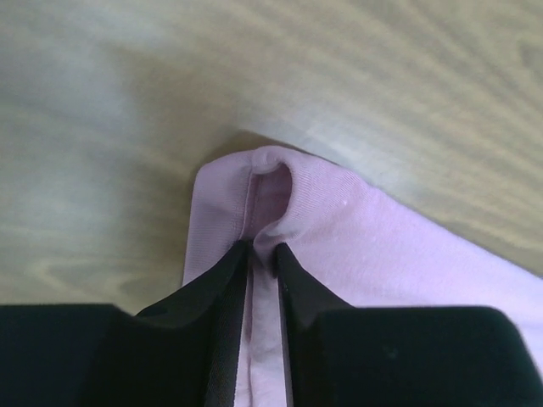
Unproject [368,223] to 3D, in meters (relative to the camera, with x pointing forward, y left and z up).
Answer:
(0.162, -0.046, -0.007)

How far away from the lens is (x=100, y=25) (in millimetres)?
111

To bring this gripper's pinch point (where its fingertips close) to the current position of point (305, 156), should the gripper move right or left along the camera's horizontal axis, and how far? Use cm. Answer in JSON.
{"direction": "right", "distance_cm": 1.9}

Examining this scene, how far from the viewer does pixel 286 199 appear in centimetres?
14.6

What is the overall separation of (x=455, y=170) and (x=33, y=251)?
0.644 ft

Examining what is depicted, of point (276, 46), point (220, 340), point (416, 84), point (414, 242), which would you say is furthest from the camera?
point (414, 242)

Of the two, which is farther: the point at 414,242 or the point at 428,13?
the point at 414,242

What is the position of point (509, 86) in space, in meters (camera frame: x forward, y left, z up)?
(0.163, -0.117, 0.061)

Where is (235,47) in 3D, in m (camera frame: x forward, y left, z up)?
(0.125, 0.015, 0.061)

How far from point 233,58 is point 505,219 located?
0.176m

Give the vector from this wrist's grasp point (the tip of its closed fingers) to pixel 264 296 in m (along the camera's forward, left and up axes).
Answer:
(0.008, -0.001, -0.026)

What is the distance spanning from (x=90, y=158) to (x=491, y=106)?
185 millimetres

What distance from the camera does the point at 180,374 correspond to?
55 millimetres

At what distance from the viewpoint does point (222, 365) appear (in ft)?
0.253

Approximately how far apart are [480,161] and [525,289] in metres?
0.105

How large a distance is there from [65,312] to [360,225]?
14.3 centimetres

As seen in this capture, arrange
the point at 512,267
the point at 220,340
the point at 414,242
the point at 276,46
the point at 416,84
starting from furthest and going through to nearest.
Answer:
the point at 512,267 > the point at 414,242 > the point at 416,84 > the point at 276,46 > the point at 220,340

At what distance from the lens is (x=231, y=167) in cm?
13.4

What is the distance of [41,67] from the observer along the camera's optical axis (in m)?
0.111

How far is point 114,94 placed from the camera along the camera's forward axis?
0.390ft

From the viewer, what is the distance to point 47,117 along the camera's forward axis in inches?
4.56

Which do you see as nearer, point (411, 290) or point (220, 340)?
point (220, 340)

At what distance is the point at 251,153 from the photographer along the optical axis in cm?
13.4

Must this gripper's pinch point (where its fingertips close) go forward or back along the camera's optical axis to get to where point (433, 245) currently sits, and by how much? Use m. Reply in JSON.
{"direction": "forward", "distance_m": 0.031}

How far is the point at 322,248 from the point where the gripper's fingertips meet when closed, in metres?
0.032

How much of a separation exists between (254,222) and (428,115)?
9.6cm

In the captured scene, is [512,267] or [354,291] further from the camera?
[512,267]
